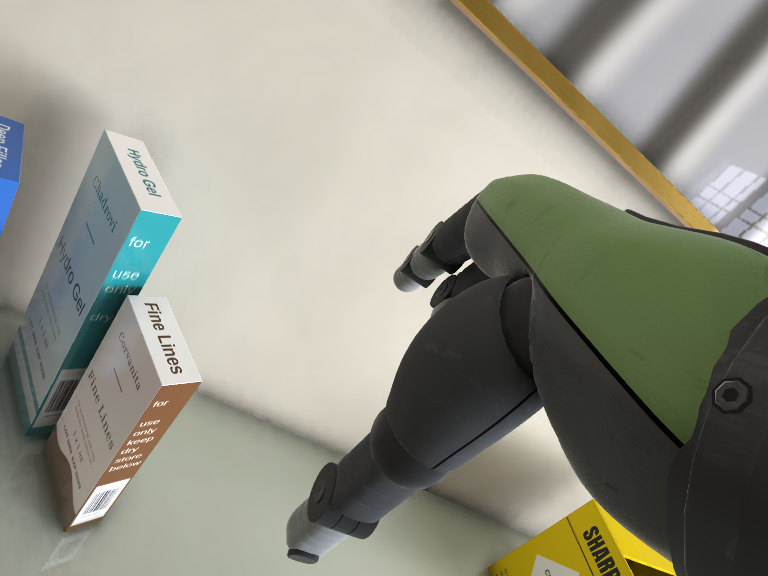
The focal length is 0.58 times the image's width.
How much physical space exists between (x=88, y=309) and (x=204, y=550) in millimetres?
264

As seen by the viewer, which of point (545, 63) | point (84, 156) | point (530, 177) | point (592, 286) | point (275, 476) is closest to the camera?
point (592, 286)

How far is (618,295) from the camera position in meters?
0.07

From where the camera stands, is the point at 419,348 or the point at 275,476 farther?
the point at 275,476

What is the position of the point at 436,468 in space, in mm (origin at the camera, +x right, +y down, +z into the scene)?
(12, 42, 104)

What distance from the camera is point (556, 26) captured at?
1.214ft

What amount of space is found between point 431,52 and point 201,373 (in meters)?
0.44

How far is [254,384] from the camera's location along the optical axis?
577 mm

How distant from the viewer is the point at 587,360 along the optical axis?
6.5cm

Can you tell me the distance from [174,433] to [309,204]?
30.4cm

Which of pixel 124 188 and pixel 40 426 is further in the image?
pixel 40 426

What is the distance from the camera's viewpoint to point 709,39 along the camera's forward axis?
381 mm

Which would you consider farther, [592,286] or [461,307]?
[461,307]

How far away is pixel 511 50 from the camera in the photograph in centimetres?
36.2

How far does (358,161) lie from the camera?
17.09 inches

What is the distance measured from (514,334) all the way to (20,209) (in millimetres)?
527

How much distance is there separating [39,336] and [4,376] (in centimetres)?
8.1

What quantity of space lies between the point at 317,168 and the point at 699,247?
0.40 meters

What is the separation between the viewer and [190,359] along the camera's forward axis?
33.5 cm

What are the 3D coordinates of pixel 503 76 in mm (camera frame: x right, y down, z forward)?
(106, -188, 401)

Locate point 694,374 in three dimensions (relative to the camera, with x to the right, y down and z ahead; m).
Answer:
(0.037, 0.010, 0.054)

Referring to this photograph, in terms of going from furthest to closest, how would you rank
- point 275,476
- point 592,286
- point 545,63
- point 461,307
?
point 275,476 → point 545,63 → point 461,307 → point 592,286

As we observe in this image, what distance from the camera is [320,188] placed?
1.464 feet
